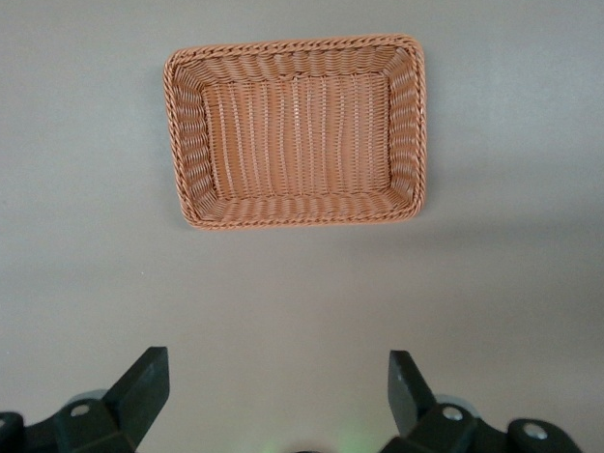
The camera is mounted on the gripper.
In camera coordinates, the spot at (69, 192) has a depth of 599 mm.
The spot at (220, 200) has a depth from the camera of 585 mm.
The Euclidean distance from the spot at (488, 83) to the spot at (220, 200) measures 436 mm.
The estimated depth of the spot at (114, 392) from the camera is 116 mm.
Comparing the spot at (253, 358) with the spot at (488, 83), the object at greater depth is the spot at (253, 358).
